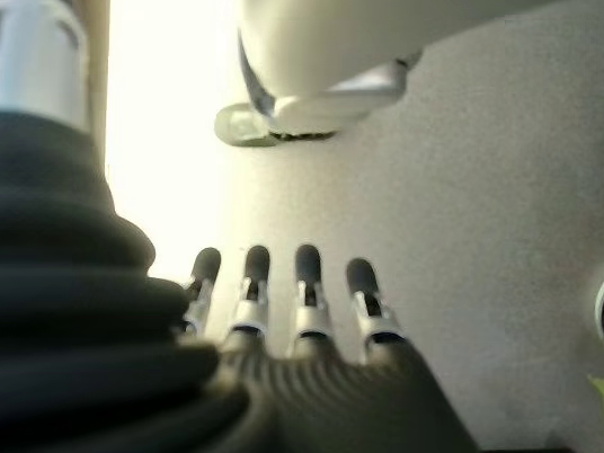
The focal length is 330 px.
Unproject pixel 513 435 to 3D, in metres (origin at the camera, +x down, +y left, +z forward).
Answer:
(0.398, -0.399, 0.696)

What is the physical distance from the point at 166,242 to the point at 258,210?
0.537ft

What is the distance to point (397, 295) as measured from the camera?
59.9 cm

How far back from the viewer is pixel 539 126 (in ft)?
1.839

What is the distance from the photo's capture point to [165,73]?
1.551 ft

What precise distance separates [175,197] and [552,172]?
599 millimetres

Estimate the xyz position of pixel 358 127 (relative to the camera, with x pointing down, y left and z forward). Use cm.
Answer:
(-15.2, -8.6, 52.6)

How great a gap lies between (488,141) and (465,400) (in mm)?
464

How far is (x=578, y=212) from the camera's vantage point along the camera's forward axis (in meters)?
0.599

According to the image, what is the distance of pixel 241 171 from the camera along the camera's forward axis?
0.519 m

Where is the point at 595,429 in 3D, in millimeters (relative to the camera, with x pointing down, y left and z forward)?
(396, -568, 715)

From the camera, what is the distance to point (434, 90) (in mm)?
528

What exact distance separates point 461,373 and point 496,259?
21.7 centimetres

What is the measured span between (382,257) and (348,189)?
12.9 centimetres

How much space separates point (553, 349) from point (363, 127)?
52.6 cm

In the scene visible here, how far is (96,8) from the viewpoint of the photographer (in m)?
0.288

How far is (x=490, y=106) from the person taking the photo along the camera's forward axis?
0.545m

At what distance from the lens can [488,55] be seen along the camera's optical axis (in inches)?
20.74
